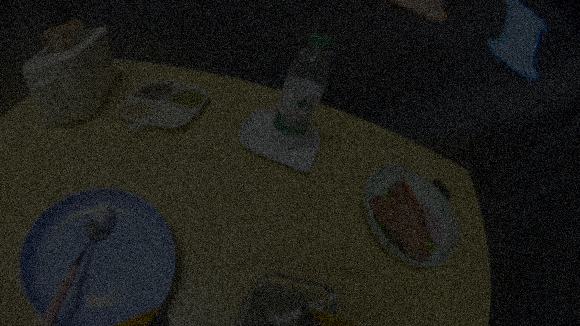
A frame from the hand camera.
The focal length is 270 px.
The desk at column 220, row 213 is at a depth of 355 mm.
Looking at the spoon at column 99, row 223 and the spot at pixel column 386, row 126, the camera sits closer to the spoon at column 99, row 223.
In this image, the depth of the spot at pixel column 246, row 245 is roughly 330 mm.
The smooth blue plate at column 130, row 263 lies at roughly 260 mm from the camera.
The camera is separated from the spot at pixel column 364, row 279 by 335 mm.
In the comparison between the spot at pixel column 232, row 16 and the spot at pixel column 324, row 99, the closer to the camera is the spot at pixel column 232, row 16.
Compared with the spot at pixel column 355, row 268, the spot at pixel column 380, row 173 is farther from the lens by 120 mm.
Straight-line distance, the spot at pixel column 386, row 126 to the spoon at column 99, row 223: 670 mm.
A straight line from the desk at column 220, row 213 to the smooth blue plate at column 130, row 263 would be 145 mm long.
